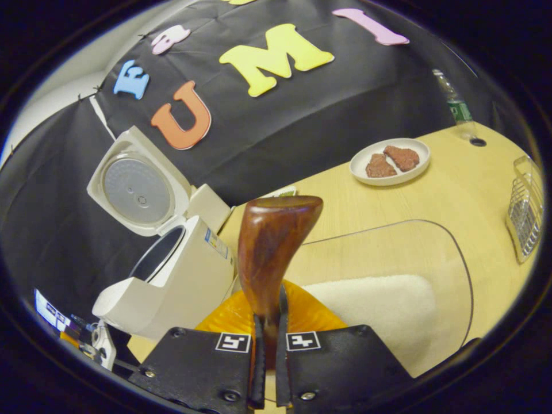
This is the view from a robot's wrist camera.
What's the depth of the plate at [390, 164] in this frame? I'd say 39.0 centimetres.
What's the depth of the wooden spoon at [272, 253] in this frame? I'd say 7.5 centimetres.
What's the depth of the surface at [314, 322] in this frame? I'd say 7.9 centimetres.
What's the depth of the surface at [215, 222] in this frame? I'd say 62.6 centimetres.
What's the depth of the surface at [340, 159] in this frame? I'd say 61.7 centimetres.
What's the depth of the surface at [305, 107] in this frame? I'd say 53.5 centimetres.
